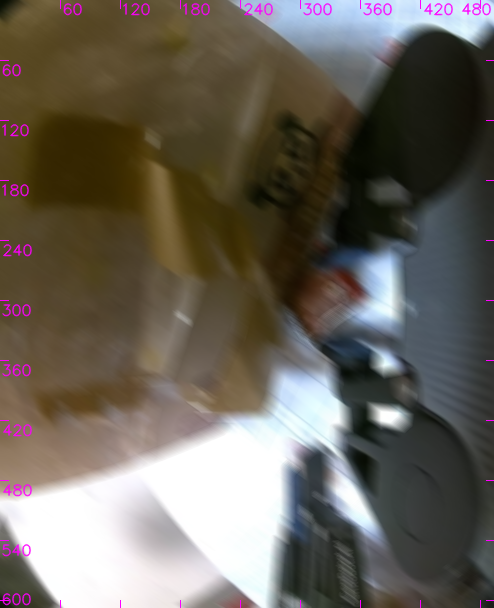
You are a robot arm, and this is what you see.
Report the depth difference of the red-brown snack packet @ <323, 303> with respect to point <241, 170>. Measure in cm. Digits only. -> 6.3
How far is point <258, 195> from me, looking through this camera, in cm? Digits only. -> 11.4
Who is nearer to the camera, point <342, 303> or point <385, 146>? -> point <385, 146>
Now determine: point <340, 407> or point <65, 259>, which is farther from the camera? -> point <340, 407>
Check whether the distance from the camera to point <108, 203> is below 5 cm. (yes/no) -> No
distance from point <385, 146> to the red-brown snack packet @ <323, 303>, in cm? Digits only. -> 11.4
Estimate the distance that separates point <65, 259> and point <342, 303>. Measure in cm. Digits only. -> 13.6
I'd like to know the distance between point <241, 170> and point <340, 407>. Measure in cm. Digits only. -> 14.7
